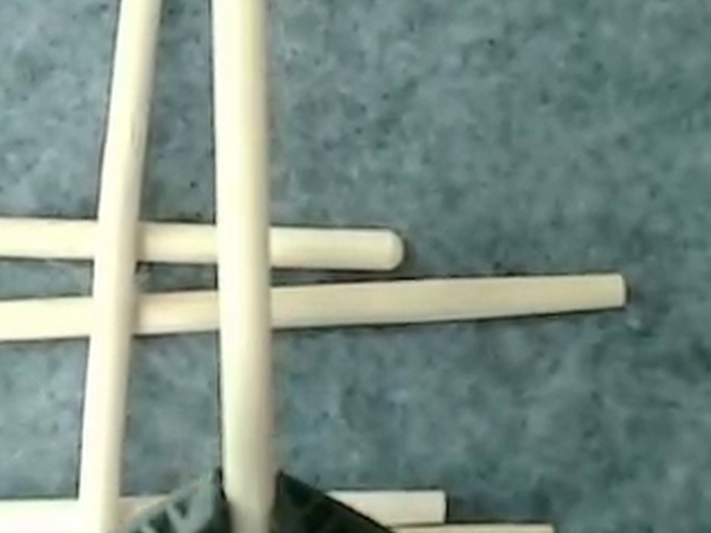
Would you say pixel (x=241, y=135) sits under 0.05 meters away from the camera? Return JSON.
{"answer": false}
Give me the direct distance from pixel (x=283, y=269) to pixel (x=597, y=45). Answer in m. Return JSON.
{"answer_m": 0.054}
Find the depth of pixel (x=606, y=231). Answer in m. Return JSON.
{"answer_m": 0.143}
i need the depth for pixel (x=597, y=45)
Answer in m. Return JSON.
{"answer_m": 0.146}
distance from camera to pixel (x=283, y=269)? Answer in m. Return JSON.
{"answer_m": 0.143}
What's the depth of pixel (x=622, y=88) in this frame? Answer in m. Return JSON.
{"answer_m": 0.145}
